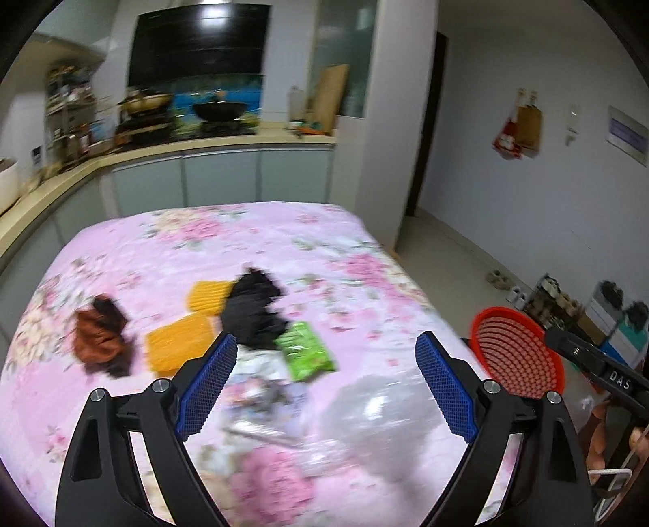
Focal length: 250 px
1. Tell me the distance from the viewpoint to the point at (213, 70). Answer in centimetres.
It's roughly 101.0 centimetres from the lens.
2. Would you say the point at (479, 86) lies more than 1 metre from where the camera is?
Yes.
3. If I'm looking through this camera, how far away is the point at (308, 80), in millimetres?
About 1338 millimetres from the camera.
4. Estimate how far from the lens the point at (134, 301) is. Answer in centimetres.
It's about 25.6 centimetres away.
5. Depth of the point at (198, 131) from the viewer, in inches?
42.5 inches from the camera.
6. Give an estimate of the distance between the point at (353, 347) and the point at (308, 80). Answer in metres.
About 1.745 metres, straight-line.
